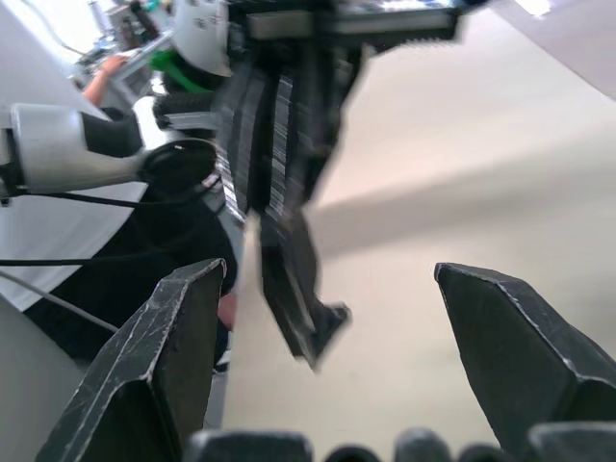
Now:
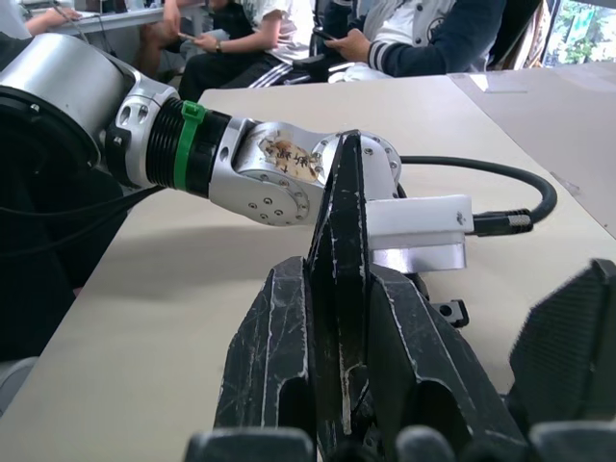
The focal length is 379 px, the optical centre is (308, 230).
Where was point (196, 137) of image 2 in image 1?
hidden
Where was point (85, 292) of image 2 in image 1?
[232, 332]
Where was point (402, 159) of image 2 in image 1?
hidden
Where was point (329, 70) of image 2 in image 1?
hidden
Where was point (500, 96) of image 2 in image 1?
[558, 15]
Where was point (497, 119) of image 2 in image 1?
[557, 50]
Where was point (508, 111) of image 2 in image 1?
[570, 32]
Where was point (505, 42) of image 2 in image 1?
out of view
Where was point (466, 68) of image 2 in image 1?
out of view
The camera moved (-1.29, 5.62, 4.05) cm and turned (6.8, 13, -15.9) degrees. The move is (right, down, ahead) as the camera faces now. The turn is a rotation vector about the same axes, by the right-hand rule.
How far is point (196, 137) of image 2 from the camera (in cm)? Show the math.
Same point in image 1: hidden, so can't triangulate
Depth by eye ≈ 22.6 cm
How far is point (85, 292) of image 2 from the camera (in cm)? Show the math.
Same point in image 1: (232, 332)
Lens distortion: small
Corrected for the turn = (232, 332) rotated by (-6.8, -13, 15.9) degrees = (96, 352)
Disparity in y = 352 - 292 = 60 px
Pixels from centre = 352 - 230 = 122 px
Depth = (focal length · move down - pixels from centre · move ahead) / disparity = (379 · 5.62 - 122 · 4.05) / 60 = (2129.98 - 494.1) / 60 = 1635.88 / 60 = 27.3 cm
